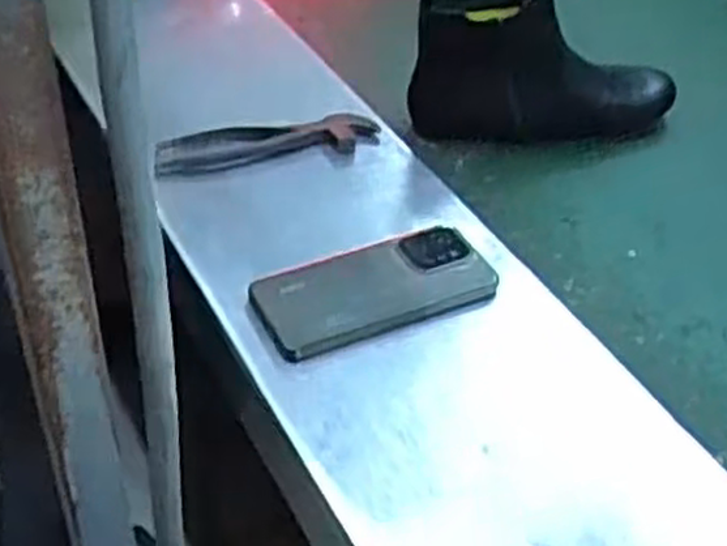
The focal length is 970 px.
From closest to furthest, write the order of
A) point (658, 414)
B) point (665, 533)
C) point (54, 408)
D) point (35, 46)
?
point (35, 46) → point (54, 408) → point (665, 533) → point (658, 414)

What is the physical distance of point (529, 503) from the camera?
58.1 centimetres

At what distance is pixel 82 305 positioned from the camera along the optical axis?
0.411 metres

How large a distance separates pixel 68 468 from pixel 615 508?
315mm

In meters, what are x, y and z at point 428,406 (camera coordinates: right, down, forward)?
(0.043, 0.088, 0.633)

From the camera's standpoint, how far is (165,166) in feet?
2.678

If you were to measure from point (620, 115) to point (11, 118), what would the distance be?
0.704 m

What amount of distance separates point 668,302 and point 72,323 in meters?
0.501

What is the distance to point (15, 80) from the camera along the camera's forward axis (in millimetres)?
332

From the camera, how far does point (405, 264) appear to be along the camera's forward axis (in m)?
0.719

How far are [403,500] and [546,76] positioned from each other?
458 mm

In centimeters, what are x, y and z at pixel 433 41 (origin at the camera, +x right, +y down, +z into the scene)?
(6.2, -20.3, 84.7)

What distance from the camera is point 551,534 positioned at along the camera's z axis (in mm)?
565

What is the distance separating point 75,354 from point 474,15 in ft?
1.715

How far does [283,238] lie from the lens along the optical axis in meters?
0.765

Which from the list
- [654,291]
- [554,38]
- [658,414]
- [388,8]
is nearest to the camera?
[658,414]

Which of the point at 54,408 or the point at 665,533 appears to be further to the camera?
the point at 665,533

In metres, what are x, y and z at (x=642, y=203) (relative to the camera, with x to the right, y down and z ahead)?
(0.250, -0.062, 0.865)

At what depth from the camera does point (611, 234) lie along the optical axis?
0.820 metres

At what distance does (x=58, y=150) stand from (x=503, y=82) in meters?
0.573

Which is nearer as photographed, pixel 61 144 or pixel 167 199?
pixel 61 144

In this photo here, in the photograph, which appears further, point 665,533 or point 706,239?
point 706,239

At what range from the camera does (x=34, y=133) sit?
34.8 centimetres
